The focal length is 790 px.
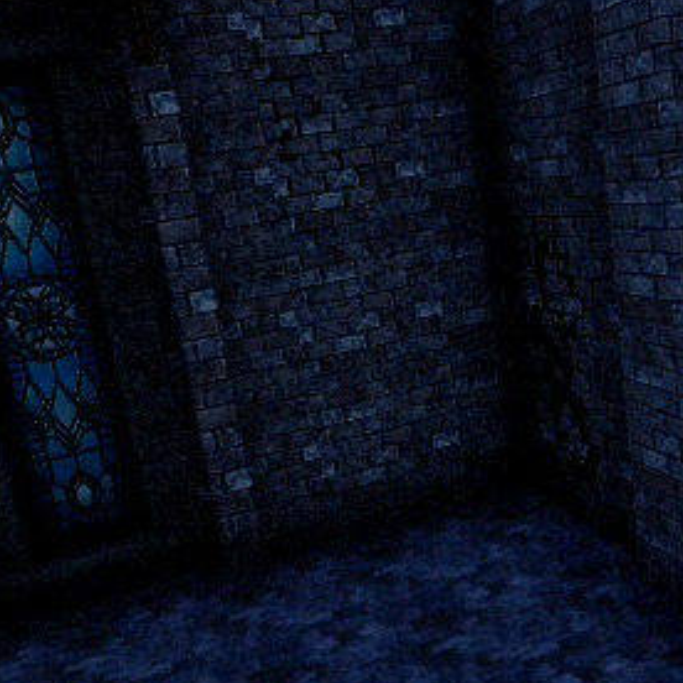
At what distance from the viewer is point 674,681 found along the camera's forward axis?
5.74 m

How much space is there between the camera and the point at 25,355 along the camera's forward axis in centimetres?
814

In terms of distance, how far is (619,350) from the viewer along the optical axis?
23.7 feet

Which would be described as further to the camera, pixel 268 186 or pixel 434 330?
pixel 434 330

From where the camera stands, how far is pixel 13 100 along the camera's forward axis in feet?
25.5

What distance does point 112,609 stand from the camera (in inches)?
324

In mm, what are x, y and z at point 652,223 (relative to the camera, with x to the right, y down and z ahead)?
(2383, -899, 5985)

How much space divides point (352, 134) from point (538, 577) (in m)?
4.82

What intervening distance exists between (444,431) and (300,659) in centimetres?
327

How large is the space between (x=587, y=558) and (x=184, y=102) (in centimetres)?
594

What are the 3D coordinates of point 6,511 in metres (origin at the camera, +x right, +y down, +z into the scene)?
(-3.31, 1.68, 7.97)

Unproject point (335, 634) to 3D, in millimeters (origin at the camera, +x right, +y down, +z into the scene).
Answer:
(-47, 2627, 7087)

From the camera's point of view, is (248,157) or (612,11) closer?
(612,11)

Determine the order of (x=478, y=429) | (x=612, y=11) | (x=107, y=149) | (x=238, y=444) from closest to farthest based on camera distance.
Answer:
1. (x=612, y=11)
2. (x=107, y=149)
3. (x=238, y=444)
4. (x=478, y=429)

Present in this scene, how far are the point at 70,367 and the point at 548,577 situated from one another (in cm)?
521

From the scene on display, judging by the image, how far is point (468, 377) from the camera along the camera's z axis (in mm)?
9139

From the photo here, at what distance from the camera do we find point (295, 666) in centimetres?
672

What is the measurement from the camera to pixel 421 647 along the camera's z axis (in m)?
6.69

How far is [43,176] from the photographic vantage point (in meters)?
7.94

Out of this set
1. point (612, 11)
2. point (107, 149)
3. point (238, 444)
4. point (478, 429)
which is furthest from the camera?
point (478, 429)

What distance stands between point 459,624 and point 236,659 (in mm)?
1977

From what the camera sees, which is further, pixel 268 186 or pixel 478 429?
pixel 478 429

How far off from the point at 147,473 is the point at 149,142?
11.0ft
